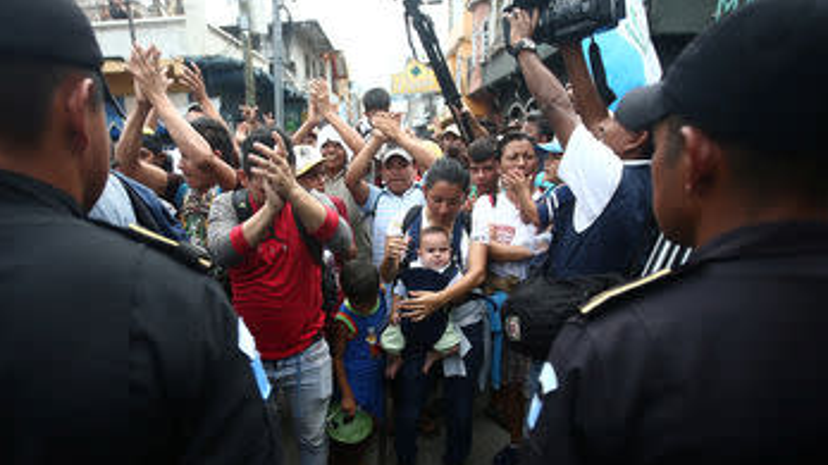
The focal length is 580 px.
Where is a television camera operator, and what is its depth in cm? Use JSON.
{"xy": [588, 158], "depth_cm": 177.8}
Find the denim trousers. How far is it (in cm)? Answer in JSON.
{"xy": [304, 408], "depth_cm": 237.7}
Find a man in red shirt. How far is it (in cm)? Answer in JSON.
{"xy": [285, 294], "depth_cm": 225.6}
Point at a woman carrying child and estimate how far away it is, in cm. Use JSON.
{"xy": [461, 315], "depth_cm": 262.9}
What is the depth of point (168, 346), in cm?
101.4
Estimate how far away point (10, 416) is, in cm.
97.1
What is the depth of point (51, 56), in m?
1.01
